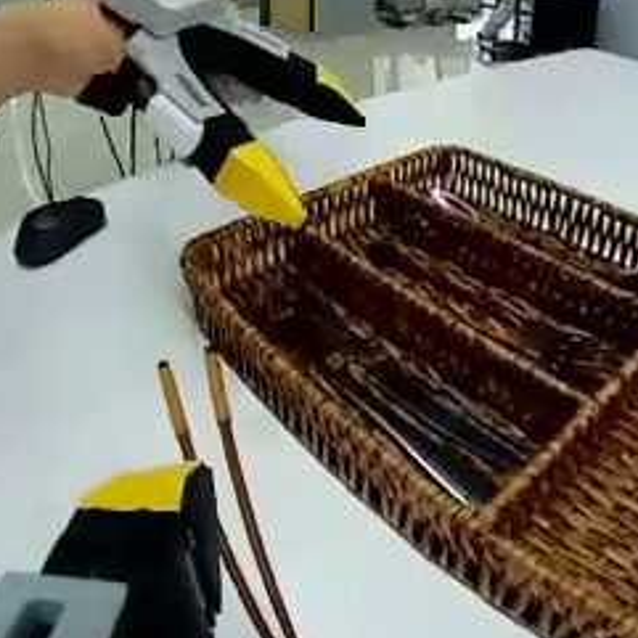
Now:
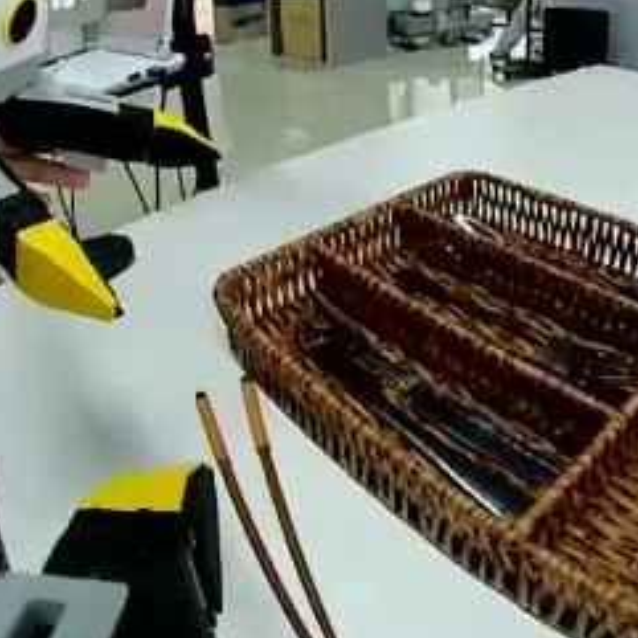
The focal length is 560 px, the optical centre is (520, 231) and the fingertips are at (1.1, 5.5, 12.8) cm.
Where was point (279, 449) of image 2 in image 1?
[240, 424]
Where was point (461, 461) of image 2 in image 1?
[426, 444]
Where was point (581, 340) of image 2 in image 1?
[555, 323]
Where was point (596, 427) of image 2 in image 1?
[568, 414]
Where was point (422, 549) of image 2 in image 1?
[382, 533]
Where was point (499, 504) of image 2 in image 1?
[463, 490]
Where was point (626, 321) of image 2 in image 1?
[602, 306]
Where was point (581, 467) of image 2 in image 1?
[550, 455]
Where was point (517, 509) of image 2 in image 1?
[482, 496]
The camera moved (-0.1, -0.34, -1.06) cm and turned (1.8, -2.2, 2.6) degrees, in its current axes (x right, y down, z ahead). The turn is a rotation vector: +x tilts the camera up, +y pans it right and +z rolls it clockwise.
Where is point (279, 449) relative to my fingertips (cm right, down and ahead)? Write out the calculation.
Same point in image 1: (240, 424)
Lens distortion: too large to triangulate
Depth by eye ≈ 27.0 cm
Right of the camera ≈ -13.2 cm
Down from the camera ≈ 12.0 cm
From the fingertips = (right, down, depth) - fingertips = (-13.2, 12.0, 27.0) - (1.1, 5.5, 12.8) = (-14.3, 6.5, 14.2) cm
If I closed now, would that point be between the fingertips? no
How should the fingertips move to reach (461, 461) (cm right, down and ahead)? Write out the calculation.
Same point in image 1: (426, 444)
Lens distortion: too large to triangulate
Depth by eye ≈ 26.5 cm
Right of the camera ≈ -3.0 cm
Down from the camera ≈ 11.7 cm
From the fingertips = (right, down, depth) - fingertips = (-3.0, 11.7, 26.5) - (1.1, 5.5, 12.8) = (-4.1, 6.2, 13.7) cm
If I closed now, would that point be between the fingertips? no
